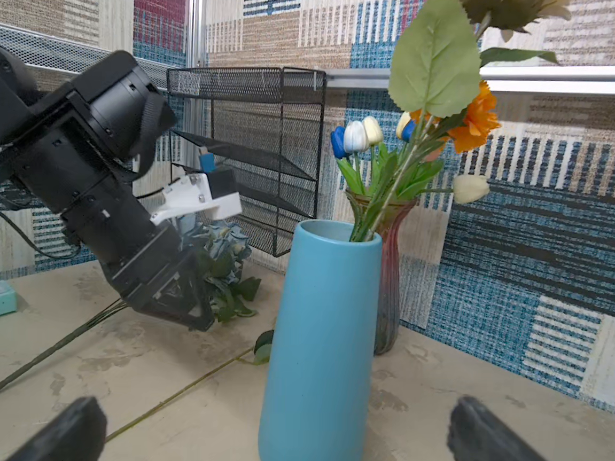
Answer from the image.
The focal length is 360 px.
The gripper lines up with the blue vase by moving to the right.
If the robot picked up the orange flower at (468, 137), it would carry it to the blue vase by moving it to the left in the frame.
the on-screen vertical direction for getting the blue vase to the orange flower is up
